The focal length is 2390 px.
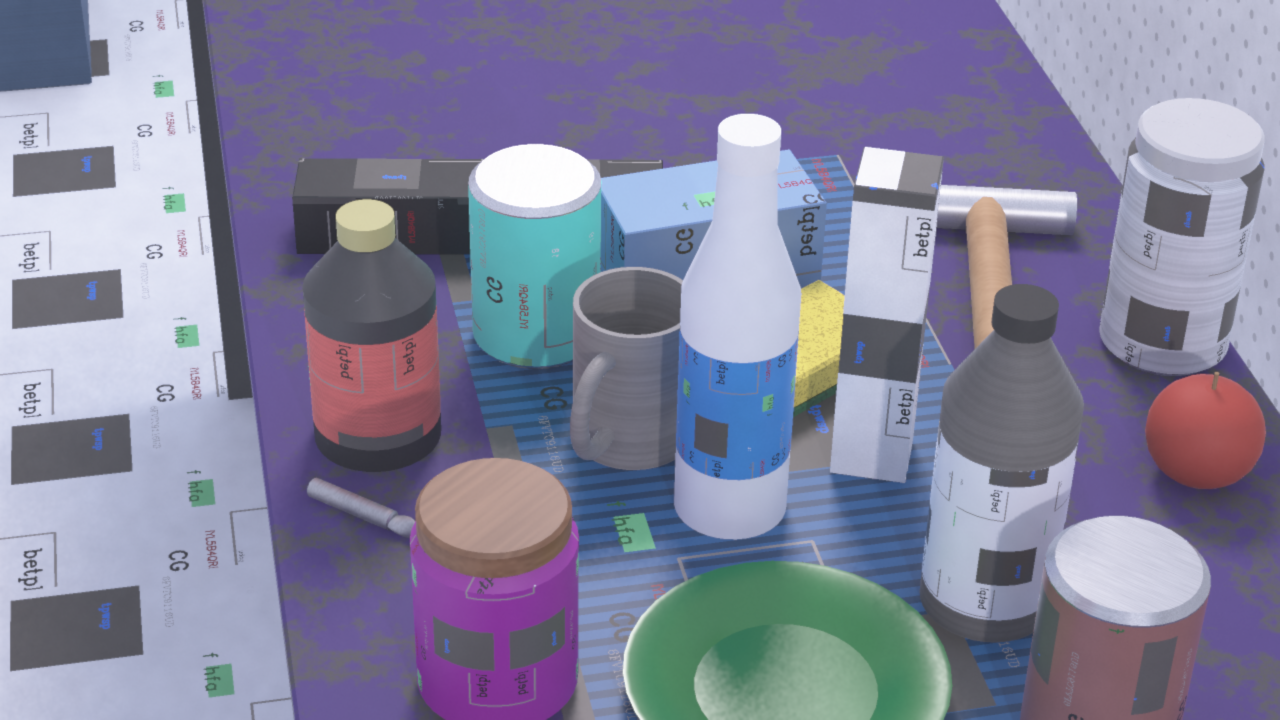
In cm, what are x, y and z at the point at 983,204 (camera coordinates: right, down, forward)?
(21.2, -9.6, 147.1)

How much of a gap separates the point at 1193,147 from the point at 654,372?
31.9 cm

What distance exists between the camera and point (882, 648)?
3.852ft

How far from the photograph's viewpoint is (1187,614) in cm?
105.3

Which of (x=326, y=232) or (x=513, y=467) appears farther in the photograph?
(x=326, y=232)

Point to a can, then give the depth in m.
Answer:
[531, 251], 1.315 m

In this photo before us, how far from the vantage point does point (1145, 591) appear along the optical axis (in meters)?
1.060

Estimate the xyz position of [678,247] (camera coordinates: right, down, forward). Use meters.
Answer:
(0.022, -0.065, 1.375)

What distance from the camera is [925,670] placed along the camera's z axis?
3.792 feet

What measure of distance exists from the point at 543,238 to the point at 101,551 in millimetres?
1116

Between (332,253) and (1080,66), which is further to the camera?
(1080,66)

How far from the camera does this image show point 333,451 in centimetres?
129.2

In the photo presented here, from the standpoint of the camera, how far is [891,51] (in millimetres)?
1677

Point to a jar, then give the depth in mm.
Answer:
(495,592), 1076 mm

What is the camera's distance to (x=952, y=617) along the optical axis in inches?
46.90

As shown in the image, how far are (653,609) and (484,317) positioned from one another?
0.813 feet

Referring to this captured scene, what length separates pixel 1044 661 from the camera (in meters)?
1.092

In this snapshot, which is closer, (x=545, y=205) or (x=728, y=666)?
(x=728, y=666)

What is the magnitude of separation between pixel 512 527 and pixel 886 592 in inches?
8.60
